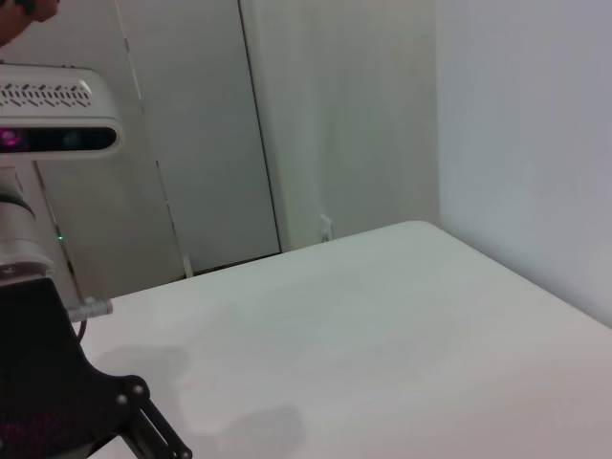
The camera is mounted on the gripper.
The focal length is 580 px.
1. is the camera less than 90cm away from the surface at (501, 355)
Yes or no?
Yes.
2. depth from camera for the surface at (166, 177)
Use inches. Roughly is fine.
82
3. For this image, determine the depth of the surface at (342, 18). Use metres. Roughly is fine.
1.21
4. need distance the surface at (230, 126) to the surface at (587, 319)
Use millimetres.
1707
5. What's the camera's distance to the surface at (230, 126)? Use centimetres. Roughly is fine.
210
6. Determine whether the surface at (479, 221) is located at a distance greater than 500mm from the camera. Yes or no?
Yes.
